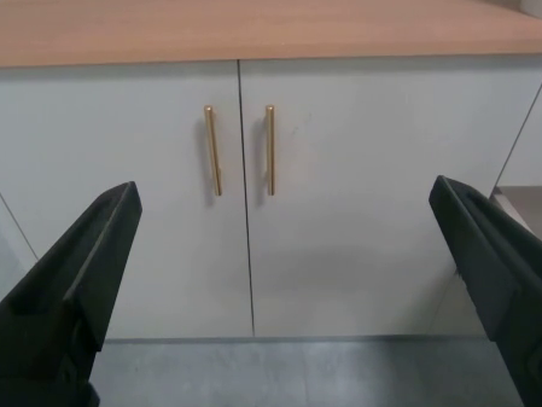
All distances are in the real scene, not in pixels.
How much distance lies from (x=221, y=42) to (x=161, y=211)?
0.31 m

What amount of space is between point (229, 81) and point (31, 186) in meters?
0.37

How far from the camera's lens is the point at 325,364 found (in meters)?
1.03

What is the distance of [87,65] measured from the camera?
0.50 metres

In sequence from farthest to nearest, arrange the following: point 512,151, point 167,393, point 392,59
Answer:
1. point 167,393
2. point 512,151
3. point 392,59

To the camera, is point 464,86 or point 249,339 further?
point 249,339

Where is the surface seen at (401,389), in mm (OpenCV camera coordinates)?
(327, 468, 983)

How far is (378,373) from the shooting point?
1.01 m

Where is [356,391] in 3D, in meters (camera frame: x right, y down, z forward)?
(0.214, 0.473, 0.980)

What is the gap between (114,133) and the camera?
566 millimetres

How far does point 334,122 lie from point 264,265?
334 millimetres

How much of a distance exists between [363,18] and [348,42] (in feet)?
0.45

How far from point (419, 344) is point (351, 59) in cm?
85.5

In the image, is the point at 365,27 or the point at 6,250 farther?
the point at 6,250

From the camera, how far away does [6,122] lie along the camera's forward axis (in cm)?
54.3

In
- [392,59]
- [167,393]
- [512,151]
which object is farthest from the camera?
[167,393]

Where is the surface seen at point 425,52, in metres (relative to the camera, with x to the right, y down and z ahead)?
(0.193, -0.189, 0.500)

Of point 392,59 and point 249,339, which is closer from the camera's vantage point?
point 392,59

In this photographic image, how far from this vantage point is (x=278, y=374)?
1009mm

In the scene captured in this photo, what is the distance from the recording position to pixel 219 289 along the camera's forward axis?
82.8cm

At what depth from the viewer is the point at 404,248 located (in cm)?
76.1

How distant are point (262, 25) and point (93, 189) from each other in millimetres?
365

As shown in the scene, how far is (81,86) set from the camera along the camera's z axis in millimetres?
514
